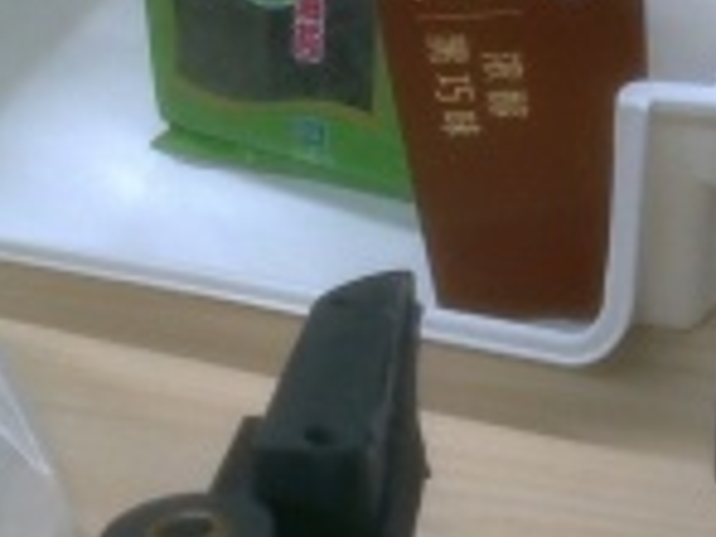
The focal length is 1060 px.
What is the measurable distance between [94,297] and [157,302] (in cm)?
2.1

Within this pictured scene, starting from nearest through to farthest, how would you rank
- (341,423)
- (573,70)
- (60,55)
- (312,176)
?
(341,423) < (573,70) < (312,176) < (60,55)

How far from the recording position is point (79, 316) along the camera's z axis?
31.0 cm

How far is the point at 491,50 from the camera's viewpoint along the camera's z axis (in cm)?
20.9

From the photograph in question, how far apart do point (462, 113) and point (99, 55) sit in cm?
22.2

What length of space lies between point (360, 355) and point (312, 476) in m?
0.016

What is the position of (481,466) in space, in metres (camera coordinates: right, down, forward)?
(0.029, 0.046, 0.240)

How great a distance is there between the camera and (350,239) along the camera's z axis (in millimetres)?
304

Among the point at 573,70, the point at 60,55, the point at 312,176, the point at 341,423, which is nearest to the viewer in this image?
the point at 341,423

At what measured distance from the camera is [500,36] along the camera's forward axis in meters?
0.207

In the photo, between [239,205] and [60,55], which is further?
[60,55]

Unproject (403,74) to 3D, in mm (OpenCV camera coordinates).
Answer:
(10, -40, 220)

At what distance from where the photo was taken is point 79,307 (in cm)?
31.3

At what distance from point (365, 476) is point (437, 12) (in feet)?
0.492

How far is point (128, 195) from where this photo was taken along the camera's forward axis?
339 mm

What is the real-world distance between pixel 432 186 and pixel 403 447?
153 mm

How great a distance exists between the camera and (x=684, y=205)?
0.682ft

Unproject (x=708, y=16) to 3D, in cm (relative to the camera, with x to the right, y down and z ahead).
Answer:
(11.6, -8.3, 33.7)

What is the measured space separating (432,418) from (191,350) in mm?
74

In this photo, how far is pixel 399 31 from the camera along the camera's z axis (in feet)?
0.700

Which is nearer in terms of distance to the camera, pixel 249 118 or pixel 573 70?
pixel 573 70

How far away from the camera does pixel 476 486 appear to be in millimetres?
236

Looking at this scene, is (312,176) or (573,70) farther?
(312,176)
